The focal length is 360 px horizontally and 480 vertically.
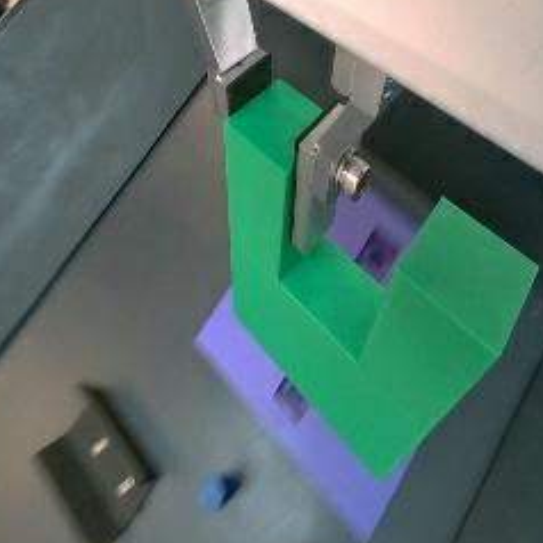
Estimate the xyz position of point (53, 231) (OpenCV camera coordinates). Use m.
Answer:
(-0.311, -0.043, 0.493)

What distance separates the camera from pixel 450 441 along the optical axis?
39.4cm

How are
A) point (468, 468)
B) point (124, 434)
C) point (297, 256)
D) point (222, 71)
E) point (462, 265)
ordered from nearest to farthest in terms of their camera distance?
point (462, 265) → point (222, 71) → point (297, 256) → point (468, 468) → point (124, 434)

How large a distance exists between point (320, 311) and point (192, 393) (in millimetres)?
334

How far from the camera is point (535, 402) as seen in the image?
38.1 centimetres

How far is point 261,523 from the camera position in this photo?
0.39m

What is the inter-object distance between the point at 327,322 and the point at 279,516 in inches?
12.40

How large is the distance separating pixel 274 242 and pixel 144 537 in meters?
0.39

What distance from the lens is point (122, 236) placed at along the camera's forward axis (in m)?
0.51

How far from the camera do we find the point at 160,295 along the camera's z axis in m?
0.48

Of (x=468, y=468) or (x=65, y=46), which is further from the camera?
(x=65, y=46)

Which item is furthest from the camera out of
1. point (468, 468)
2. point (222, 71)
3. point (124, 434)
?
point (124, 434)

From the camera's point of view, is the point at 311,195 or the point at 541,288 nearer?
the point at 311,195

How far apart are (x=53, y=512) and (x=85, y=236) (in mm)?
278

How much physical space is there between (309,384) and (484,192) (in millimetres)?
354

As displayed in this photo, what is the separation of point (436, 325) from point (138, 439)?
0.42 meters

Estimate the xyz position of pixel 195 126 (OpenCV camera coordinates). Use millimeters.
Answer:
(-118, -168, 545)

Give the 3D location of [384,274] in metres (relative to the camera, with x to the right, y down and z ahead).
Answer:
(0.130, 0.003, 0.415)

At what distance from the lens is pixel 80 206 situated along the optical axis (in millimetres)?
504

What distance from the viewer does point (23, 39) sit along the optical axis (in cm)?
45.3

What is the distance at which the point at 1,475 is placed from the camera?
0.44 meters

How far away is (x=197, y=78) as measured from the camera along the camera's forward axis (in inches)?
21.91

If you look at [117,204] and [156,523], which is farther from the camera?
[117,204]
